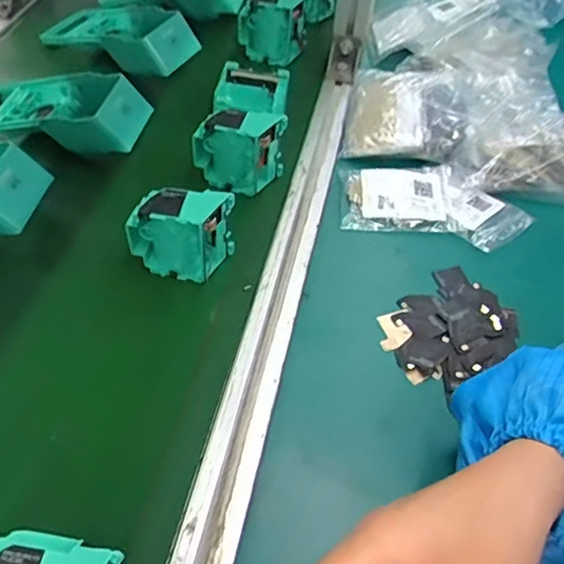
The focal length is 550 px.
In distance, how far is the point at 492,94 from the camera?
24.05 inches

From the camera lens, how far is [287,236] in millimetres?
517

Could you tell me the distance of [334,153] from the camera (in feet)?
1.934

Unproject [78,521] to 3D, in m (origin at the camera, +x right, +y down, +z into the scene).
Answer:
(-0.159, 0.188, 0.435)

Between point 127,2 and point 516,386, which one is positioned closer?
point 516,386

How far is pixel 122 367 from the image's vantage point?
1.539 ft

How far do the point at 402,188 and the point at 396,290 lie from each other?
0.115 m

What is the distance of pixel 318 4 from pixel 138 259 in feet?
1.595

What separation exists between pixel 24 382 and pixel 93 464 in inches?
3.41

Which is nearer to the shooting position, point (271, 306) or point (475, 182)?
point (271, 306)

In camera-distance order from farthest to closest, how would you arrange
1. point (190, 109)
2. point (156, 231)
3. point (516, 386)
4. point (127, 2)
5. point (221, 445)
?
1. point (127, 2)
2. point (190, 109)
3. point (156, 231)
4. point (221, 445)
5. point (516, 386)

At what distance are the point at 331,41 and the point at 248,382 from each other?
1.487 ft

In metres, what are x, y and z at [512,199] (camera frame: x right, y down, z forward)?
(0.238, -0.085, 0.572)

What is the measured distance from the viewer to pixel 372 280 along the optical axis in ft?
1.599

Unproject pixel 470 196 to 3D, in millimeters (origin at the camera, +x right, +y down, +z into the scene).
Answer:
(188, -85, 551)

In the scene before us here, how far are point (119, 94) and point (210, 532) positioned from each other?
41.2cm

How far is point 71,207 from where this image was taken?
20.60 inches

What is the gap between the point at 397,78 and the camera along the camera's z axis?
0.626 metres

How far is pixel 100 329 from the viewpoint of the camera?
464 mm

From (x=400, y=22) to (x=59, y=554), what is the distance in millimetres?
709

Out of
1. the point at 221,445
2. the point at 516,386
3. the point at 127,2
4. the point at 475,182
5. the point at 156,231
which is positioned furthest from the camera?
the point at 127,2

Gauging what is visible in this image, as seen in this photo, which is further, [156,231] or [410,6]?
[410,6]

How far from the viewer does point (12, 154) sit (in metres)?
0.488
